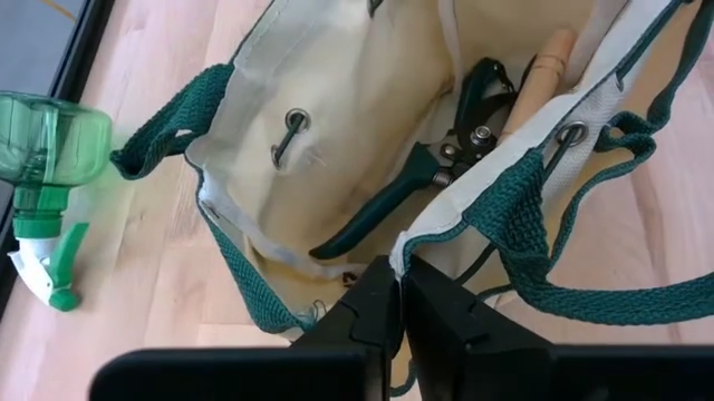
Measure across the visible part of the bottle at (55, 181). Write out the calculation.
Real span ≈ 16.7 cm
Endpoints: (55, 99), (55, 307)
Apparent span = 307 - 99 = 208 px
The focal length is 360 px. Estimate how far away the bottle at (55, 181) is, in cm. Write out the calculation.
Depth = focal length × real span / apparent span = 360 × 16.7 / 208 = 28.9 cm
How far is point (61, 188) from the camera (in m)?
0.303
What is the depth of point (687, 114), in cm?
21.1
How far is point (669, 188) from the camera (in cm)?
20.0
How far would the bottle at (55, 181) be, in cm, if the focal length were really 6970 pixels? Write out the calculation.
Depth = focal length × real span / apparent span = 6970 × 16.7 / 208 = 559.6 cm
